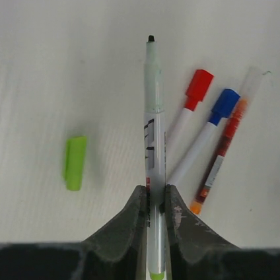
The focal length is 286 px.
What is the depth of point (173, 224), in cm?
9.4
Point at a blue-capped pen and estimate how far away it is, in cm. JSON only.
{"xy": [206, 134], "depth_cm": 24.4}
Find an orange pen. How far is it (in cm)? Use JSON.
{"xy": [220, 154], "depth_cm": 25.5}
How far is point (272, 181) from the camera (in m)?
0.296
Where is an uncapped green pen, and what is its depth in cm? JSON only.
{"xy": [156, 121], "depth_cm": 12.9}
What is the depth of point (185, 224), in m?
0.093
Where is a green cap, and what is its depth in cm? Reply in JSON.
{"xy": [74, 162], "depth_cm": 20.8}
